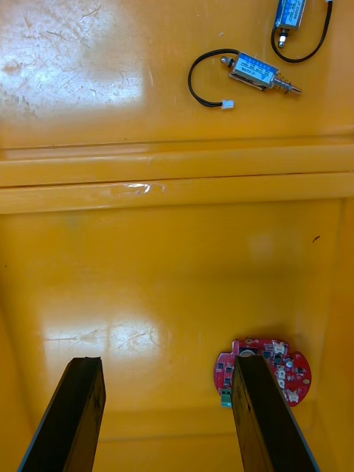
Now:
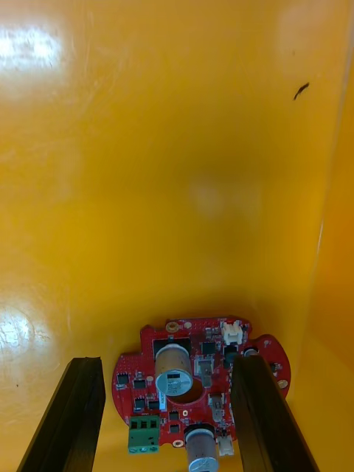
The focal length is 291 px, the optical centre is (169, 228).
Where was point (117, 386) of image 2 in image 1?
[217, 370]
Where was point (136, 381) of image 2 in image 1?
[227, 368]
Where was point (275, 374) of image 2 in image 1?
[302, 374]
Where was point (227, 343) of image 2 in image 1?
[276, 353]
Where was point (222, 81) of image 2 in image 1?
[279, 236]
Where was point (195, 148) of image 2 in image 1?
[266, 261]
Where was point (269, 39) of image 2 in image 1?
[301, 220]
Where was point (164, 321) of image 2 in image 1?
[244, 338]
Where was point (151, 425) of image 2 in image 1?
[231, 394]
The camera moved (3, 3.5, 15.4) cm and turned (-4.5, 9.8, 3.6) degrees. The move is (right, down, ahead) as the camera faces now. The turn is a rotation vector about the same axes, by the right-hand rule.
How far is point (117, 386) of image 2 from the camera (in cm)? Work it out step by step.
Same point in image 1: (217, 370)
Lens distortion: small
With the camera's turn undone = (217, 370) rotated by (4.5, -9.8, -3.6) degrees = (174, 339)
Disparity in x = 174 − 117 = 57 px
Pixels from centre = 174 − 169 = 5 px
Depth = (focal length × move right − pixels from centre × move ahead) / disparity = (291 × 3 − 5 × 15.4) / 57 = (873 − 77) / 57 = 796 / 57 = 14.0 cm
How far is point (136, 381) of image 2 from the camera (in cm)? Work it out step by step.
Same point in image 1: (227, 368)
Lens distortion: small
With the camera's turn undone = (227, 368) rotated by (4.5, -9.8, -3.6) degrees = (183, 336)
Disparity in x = 183 − 136 = 47 px
Pixels from centre = 183 − 169 = 14 px
Depth = (focal length × move right − pixels from centre × move ahead) / disparity = (291 × 3 − 14 × 15.4) / 47 = (873 − 215.6) / 47 = 657.4 / 47 = 14.0 cm
